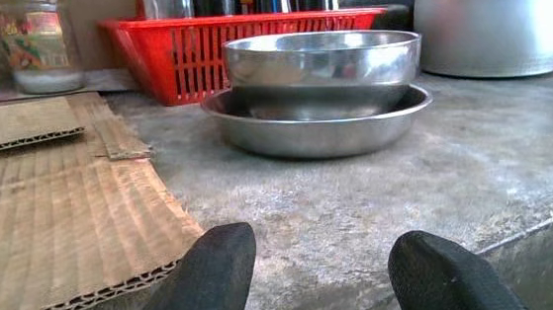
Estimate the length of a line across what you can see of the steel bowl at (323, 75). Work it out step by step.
Actual span ~ 12.9 cm
Endpoints: (230, 79), (415, 72)
Span in pixels = sqrt((415 - 230)**2 + (79 - 72)**2) = 185 px
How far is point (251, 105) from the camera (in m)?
0.280
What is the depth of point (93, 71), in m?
0.545
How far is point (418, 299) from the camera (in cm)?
8.7
